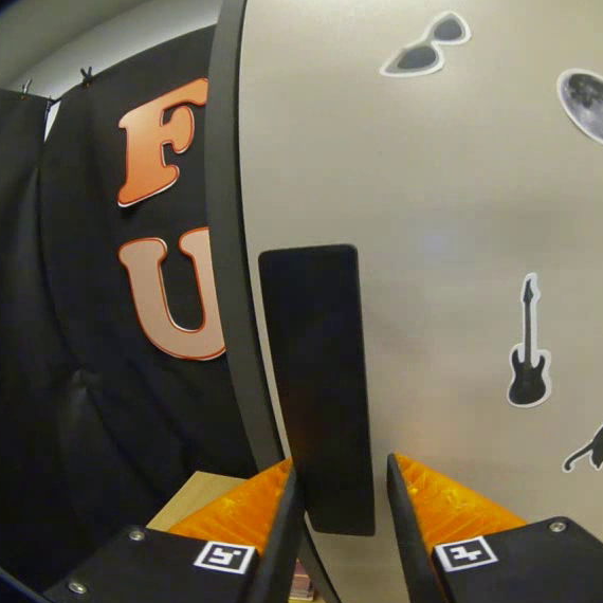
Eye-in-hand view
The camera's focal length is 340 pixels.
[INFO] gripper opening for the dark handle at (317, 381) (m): 0.031
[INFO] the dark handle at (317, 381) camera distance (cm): 11.2
